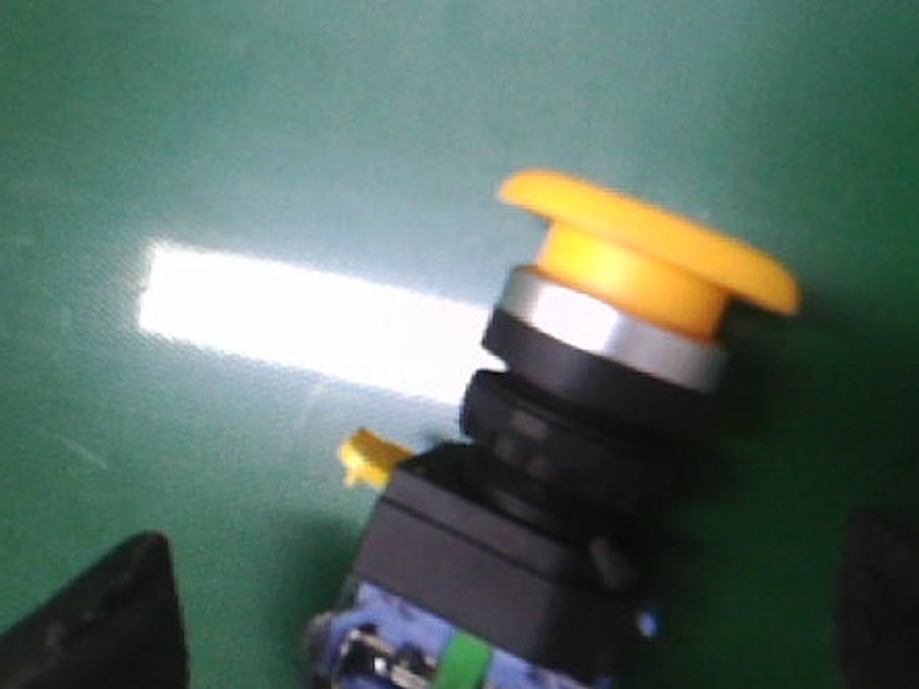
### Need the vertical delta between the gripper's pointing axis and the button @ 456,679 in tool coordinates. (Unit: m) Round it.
down: 0.01

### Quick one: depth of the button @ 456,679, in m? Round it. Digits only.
0.12

